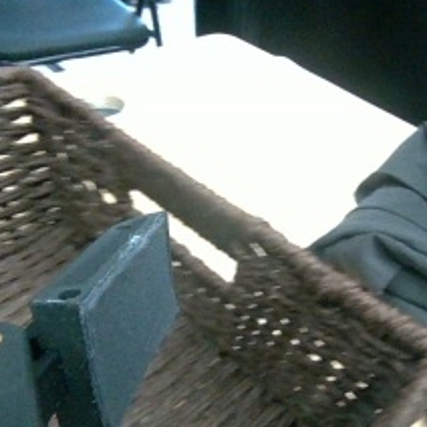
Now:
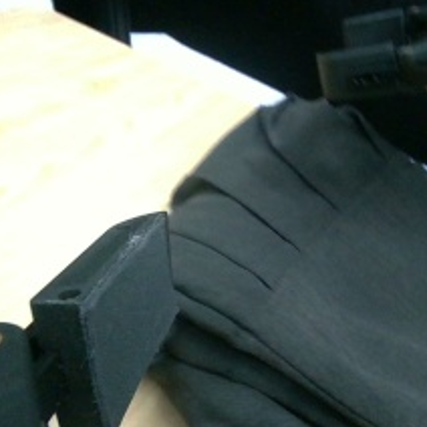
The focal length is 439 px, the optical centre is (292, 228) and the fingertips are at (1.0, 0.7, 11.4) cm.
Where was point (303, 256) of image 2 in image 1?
out of view
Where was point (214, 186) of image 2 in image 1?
[398, 180]
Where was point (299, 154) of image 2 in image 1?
out of view
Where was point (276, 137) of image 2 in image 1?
out of view
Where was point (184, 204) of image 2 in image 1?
[376, 192]
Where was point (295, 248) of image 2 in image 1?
out of view
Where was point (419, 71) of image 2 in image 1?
out of view
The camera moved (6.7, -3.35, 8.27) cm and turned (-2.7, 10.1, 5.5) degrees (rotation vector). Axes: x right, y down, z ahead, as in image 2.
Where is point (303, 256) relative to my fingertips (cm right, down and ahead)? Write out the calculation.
Match in image 1: out of view, so can't triangulate
Depth by eye ≈ 25.9 cm
Right of the camera = (x - centre x) · depth / focal length = (303 - 292) · 25.9 / 439 = 0.6 cm
Down from the camera = (y - centre y) · depth / focal length = (256 - 228) · 25.9 / 439 = 1.7 cm
Offset = (right, down, depth) - fingertips = (0.6, 1.7, 25.9) - (1.0, 0.7, 11.4) = (-0.4, 1.0, 14.5) cm
Would closing now pinch that exact spot? no
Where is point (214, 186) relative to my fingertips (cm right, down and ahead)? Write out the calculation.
Match in image 1: (398, 180)
Lens distortion: small
With the camera's turn undone = (398, 180) rotated by (2.7, -10.1, -5.5) degrees = (313, 154)
Shift in x = 313 - 214 = 99 px
Pixels from centre = 313 - 292 = 21 px
Depth = (focal length · move right - pixels from centre · move ahead) / shift = (439 · 6.7 - 21 · 8.27) / 99 = (2941.3 - 173.67) / 99 = 2767.63 / 99 = 28.0 cm
Right of the camera = (x - centre x) · depth / focal length = (214 - 292) · 28.0 / 439 = -5.0 cm
Down from the camera = (y - centre y) · depth / focal length = (186 - 228) · 28.0 / 439 = -2.7 cm
Offset = (right, down, depth) - fingertips = (-5.0, -2.7, 28.0) - (1.0, 0.7, 11.4) = (-6.0, -3.4, 16.6) cm
Would closing now pinch that exact spot? no
